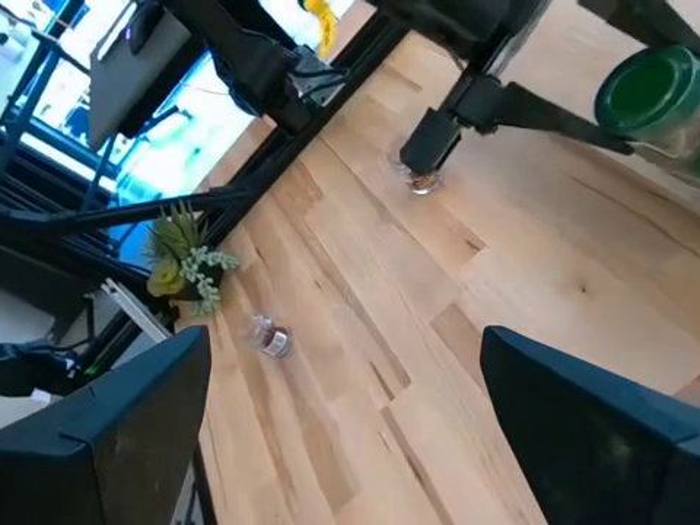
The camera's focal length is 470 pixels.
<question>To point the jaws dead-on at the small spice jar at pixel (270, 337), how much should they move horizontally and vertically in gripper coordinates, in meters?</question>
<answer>0.049 m to the left / 0.210 m down</answer>
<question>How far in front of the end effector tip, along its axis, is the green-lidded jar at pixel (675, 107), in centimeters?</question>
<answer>13.5 cm</answer>
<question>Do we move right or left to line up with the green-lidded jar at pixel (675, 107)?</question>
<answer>Right</answer>
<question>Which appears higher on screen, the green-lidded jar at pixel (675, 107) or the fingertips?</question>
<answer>The green-lidded jar at pixel (675, 107)</answer>
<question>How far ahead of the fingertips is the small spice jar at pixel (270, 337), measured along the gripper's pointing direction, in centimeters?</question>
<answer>37.7 cm</answer>
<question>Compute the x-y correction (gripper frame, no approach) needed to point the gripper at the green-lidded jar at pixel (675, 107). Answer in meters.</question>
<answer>0.163 m to the right / 0.048 m up</answer>
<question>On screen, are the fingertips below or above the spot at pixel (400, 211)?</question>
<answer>Below</answer>
